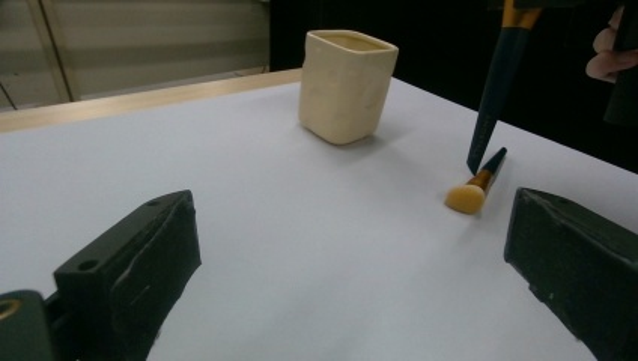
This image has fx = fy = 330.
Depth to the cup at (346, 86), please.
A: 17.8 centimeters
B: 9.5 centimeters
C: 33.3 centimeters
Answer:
C
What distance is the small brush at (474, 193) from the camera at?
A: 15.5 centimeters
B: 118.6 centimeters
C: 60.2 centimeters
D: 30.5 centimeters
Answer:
D
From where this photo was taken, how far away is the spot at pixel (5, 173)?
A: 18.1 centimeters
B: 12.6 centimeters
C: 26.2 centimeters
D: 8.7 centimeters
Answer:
C
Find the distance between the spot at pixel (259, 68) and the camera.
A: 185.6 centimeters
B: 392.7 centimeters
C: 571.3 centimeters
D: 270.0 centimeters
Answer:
A
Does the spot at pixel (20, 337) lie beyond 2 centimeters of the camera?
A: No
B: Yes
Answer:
B
